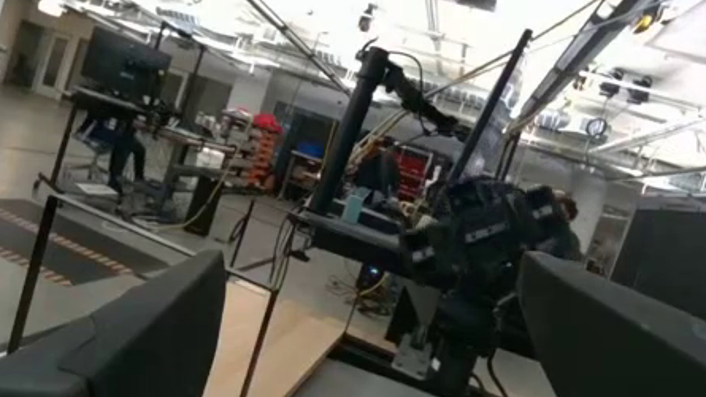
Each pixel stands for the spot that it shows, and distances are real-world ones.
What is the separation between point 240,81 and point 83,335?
14.423 ft

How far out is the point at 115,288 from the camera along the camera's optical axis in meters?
2.144

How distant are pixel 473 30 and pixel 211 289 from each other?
163.49 inches

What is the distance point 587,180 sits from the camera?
4101mm

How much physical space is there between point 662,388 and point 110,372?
7.1 cm

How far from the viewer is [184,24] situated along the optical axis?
164.96 inches

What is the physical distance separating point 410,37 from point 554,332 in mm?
4214

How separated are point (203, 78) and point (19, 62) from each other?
155.2 cm

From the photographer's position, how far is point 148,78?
328.8cm

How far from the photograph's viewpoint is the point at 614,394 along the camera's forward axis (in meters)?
0.080

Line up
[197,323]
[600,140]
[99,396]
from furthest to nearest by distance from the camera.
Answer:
[600,140], [197,323], [99,396]

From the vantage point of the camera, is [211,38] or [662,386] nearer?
[662,386]

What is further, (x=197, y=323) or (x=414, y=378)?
(x=414, y=378)

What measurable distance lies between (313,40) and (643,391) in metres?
4.294

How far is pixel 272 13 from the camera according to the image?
13.280 feet

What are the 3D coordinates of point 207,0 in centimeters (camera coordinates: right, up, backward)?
(-119.9, 162.2, -410.5)

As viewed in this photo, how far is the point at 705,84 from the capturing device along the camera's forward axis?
3830 mm

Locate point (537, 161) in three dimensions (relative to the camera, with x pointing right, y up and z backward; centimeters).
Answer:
(145.6, 29.9, -414.1)

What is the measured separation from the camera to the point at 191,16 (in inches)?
163.65

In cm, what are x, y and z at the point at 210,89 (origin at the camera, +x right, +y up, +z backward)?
(-121.3, 92.2, -427.5)

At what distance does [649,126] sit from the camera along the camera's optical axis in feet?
13.190

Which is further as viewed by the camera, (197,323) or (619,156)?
(619,156)

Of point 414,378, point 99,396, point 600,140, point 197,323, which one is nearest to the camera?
point 99,396
